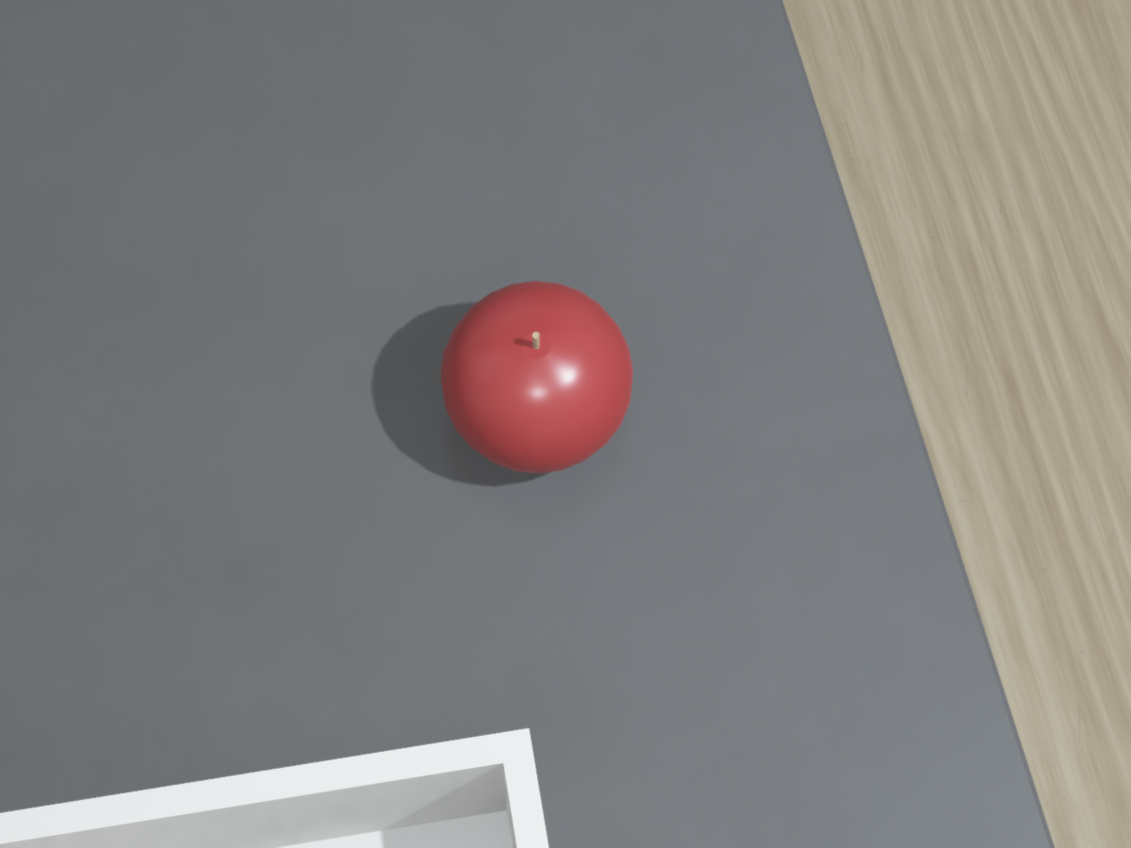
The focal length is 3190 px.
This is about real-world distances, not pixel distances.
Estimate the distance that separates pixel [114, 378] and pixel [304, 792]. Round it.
21 centimetres
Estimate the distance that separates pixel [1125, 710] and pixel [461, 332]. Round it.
84 centimetres
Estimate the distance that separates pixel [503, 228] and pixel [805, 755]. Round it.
23 centimetres
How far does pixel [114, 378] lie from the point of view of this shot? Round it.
118 centimetres
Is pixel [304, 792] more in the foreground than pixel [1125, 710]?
Yes
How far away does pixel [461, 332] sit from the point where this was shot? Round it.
114 centimetres
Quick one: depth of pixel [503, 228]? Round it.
120 centimetres
